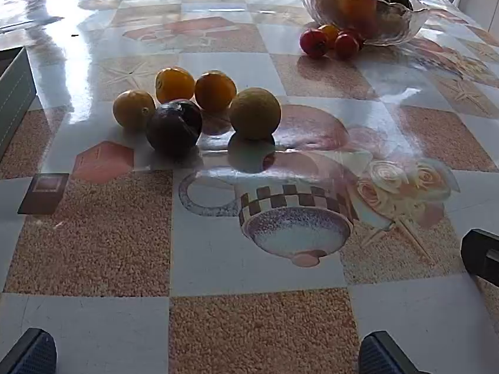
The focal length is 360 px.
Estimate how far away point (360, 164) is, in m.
0.171
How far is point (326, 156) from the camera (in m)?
0.173
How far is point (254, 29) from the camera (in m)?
0.276
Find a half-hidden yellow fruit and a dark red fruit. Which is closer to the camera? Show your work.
Half-hidden yellow fruit: pixel (174, 82), depth ~ 18.5 cm
Dark red fruit: pixel (314, 45), depth ~ 23.5 cm
Depths: 18.5 < 23.5
Closer: half-hidden yellow fruit
